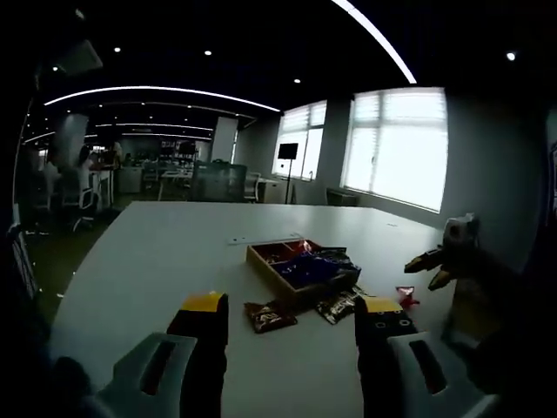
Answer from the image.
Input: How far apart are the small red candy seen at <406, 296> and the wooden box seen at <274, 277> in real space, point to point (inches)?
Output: It comes to 11.9 in.
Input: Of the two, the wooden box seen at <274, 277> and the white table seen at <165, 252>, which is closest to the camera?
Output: The wooden box is nearer.
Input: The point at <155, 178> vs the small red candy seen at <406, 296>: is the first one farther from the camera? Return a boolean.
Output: True
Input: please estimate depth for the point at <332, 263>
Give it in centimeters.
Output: It's roughly 33.8 cm from the lens.
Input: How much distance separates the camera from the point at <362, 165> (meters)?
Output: 2.715 m from the camera.
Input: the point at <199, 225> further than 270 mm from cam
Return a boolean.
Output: True
